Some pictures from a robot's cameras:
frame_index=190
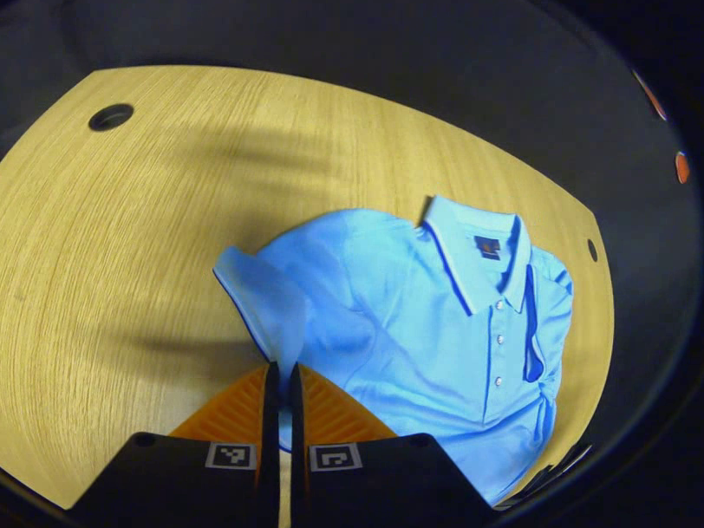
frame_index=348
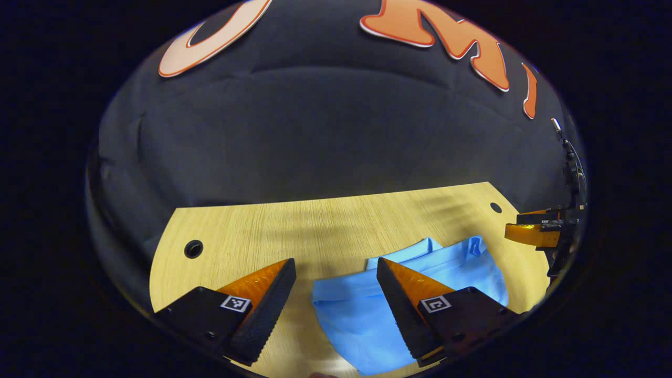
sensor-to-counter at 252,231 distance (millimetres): 331
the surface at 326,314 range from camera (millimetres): 191
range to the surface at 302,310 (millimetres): 198
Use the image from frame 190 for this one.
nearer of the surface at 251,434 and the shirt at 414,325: surface at 251,434
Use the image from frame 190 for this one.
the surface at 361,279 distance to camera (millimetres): 216
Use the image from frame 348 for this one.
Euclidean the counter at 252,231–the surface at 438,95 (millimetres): 484
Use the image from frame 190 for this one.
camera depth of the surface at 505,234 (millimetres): 300
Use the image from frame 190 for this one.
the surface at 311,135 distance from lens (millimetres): 260
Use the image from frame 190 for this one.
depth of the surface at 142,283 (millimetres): 156
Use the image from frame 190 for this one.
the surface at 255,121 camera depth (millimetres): 243
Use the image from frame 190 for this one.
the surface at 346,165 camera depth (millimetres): 259
